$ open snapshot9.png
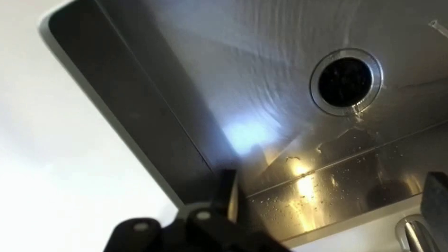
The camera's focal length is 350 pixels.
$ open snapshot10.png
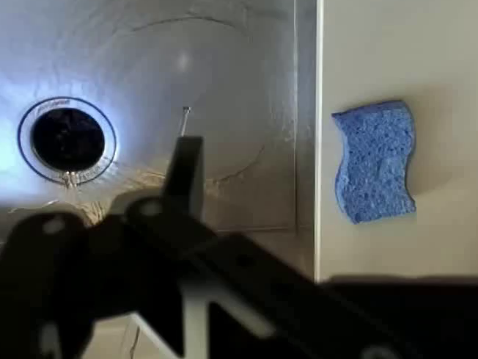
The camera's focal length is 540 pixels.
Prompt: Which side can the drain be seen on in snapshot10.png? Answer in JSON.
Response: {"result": "left"}

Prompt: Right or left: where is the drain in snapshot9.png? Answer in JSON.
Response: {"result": "right"}

